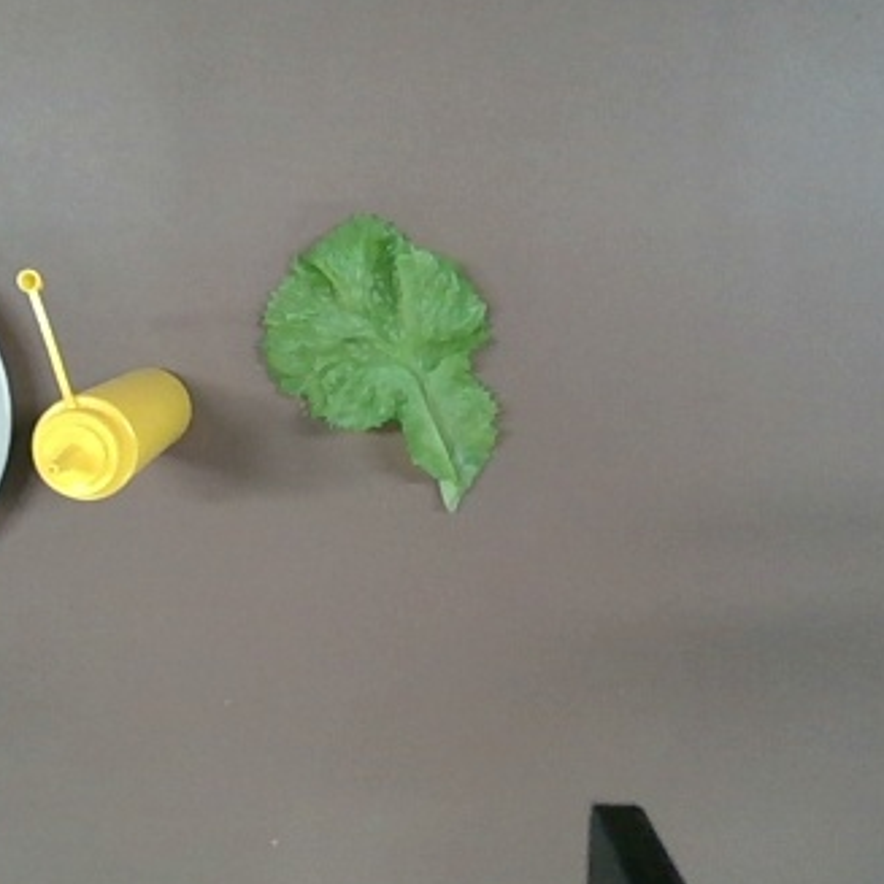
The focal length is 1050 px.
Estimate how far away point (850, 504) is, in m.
0.605
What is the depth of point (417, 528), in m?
0.613
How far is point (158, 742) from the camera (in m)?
0.639
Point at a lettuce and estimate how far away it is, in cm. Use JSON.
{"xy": [387, 347], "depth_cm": 57.9}
